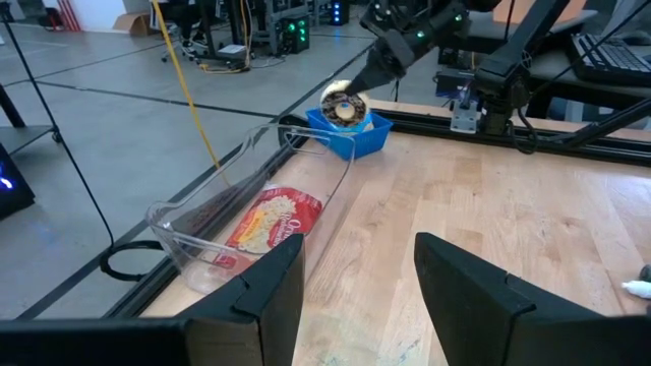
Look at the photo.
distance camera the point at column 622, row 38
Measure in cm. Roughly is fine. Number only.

102

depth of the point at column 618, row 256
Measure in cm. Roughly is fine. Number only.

41

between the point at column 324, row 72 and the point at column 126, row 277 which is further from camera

point at column 324, row 72

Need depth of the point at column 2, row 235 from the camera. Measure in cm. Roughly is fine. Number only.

168

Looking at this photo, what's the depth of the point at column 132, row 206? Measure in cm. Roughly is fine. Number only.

186

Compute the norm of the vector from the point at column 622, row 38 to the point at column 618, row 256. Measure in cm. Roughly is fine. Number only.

100

